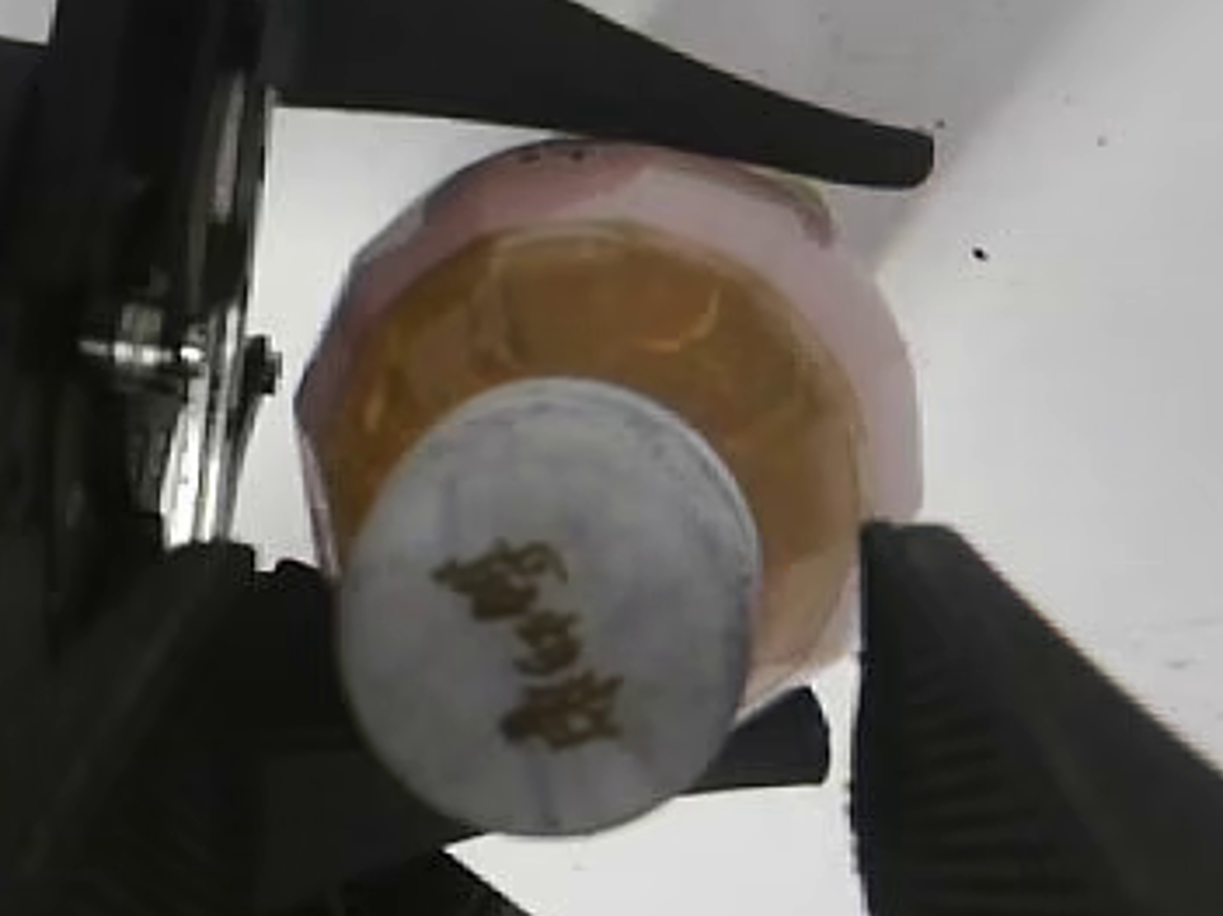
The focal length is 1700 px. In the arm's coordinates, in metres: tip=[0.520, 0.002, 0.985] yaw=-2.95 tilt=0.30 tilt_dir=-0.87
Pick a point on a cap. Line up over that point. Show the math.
Cap: at (541, 611)
Going straight down, the gripper lands at: (559, 663)
Gap right in the image ≈ 0.000 m
Gap up in the image ≈ 0.006 m
Image right, in the arm's axes = (cos(yaw), sin(yaw)) = (cos(-2.95), sin(-2.95)) = (-0.982, -0.190)
Image up, in the arm's axes = (-sin(yaw), cos(yaw)) = (0.190, -0.982)
Move = gap right · image right + gap up · image up = 0.000 · (-0.982, -0.190) + 0.006 · (0.190, -0.982) = (0.001, -0.006) m
Target = tip + move = (0.520, 0.002) + (0.001, -0.006) = (0.521, -0.004) m
Length of the move = √(0.001² + (-0.006)²) = 0.006 m
Already lined up (within 0.02 m)? 0.006 < 0.02, so yes
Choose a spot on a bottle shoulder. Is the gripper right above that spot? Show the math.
Bottle shoulder: at (639, 318)
Going straight down, the gripper lands at: (559, 663)
Gap right in the image ≈ 0.003 m
Gap up in the image ≈ 0.020 m
Image right, in the arm's axes = (cos(yaw), sin(yaw)) = (cos(-2.95), sin(-2.95)) = (-0.982, -0.190)
Image up, in the arm's axes = (-sin(yaw), cos(yaw)) = (0.190, -0.982)
Move = gap right · image right + gap up · image up = 0.003 · (-0.982, -0.190) + 0.020 · (0.190, -0.982) = (0.001, -0.020) m
Target = tip + move = (0.520, 0.002) + (0.001, -0.020) = (0.521, -0.018) m
Length of the move = √(0.001² + (-0.020)²) = 0.02002 m
Lined up (within 0.02 m)? 0.02002 ≥ 0.02, so no
